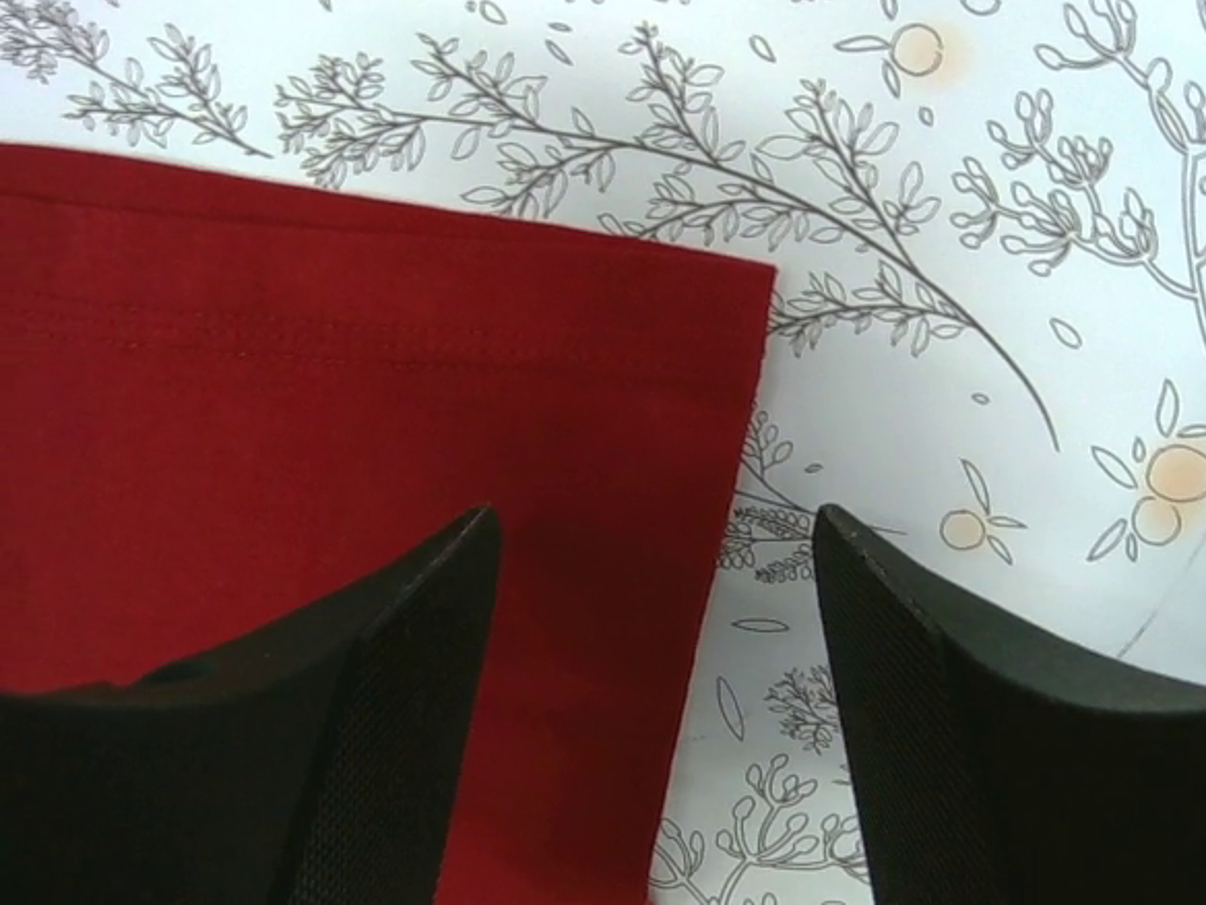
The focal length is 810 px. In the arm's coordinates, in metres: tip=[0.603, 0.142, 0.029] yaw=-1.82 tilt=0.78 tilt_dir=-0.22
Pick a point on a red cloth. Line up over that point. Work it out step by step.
Red cloth: pixel (263, 379)
Spot straight below the gripper: (656, 511)
Offset right in the picture ≈ -0.078 m
Offset up in the picture ≈ 0.027 m
Picture right, in the arm's axes = (cos(yaw), sin(yaw)) = (cos(-1.82), sin(-1.82)) = (-0.247, -0.969)
Picture up, in the arm's axes = (-sin(yaw), cos(yaw)) = (0.969, -0.247)
Move = offset right × picture right + offset up × picture up = -0.078 × (-0.247, -0.969) + 0.027 × (0.969, -0.247) = (0.045, 0.069) m
Goal = tip + move = (0.603, 0.142) + (0.045, 0.069) = (0.648, 0.211) m
Length of the move = √(0.045² + 0.069²) = 0.082 m
Lined up to begin with (within 0.02 m)? 0.082 ≥ 0.02, so no
